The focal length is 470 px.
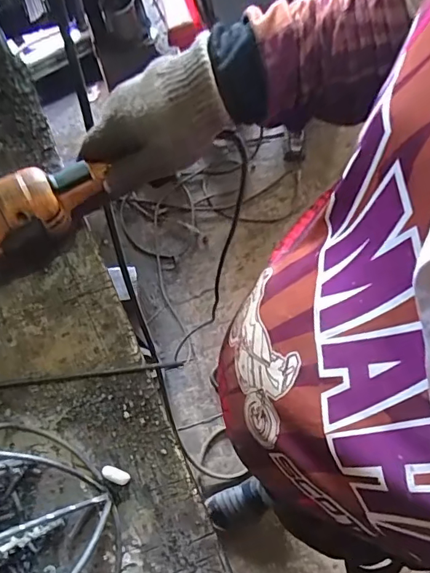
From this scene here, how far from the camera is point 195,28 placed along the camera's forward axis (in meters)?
1.39

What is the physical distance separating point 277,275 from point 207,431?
98.3 centimetres

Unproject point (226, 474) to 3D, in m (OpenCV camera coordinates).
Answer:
(0.030, 0.519, 1.183)

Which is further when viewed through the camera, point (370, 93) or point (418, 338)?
point (370, 93)

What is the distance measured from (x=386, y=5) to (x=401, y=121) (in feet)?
0.63

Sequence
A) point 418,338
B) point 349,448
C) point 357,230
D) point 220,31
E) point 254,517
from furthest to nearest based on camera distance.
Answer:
1. point 254,517
2. point 220,31
3. point 357,230
4. point 349,448
5. point 418,338

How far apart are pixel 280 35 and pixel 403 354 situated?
27.2 centimetres

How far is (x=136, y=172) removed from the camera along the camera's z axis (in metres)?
0.43

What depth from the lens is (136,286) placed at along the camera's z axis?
1319mm

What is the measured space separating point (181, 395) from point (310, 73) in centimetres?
101.0

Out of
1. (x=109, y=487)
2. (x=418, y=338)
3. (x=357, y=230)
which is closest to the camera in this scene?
(x=418, y=338)

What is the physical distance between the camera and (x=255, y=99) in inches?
16.57

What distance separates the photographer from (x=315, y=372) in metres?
0.27

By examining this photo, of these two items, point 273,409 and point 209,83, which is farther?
point 209,83

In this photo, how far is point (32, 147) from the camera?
51.0cm

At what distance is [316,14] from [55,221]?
0.25 metres

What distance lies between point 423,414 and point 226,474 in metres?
1.08

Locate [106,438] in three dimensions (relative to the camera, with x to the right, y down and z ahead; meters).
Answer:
(-0.097, 0.139, 0.390)

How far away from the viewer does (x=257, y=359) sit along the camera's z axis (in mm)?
316

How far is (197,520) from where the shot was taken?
1.174 ft

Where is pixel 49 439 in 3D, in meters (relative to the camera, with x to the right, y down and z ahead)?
(-0.150, 0.141, 0.390)

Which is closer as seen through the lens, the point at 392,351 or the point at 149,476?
the point at 392,351

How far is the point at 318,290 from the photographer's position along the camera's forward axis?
28.9cm
